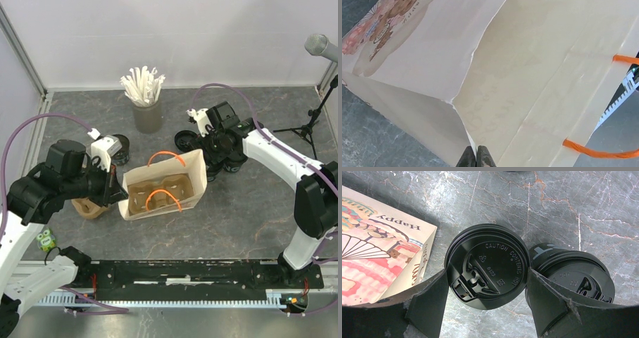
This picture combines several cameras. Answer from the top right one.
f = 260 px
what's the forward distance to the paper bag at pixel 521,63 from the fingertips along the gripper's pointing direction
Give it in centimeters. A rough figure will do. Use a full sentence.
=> The along-axis distance from the fingertips to the paper bag at pixel 521,63 works out to 13 cm.
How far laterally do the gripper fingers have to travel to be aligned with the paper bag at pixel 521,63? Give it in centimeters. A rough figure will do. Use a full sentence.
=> Centering the tool tip on the paper bag at pixel 521,63 calls for a sideways translation of 5 cm to the right.
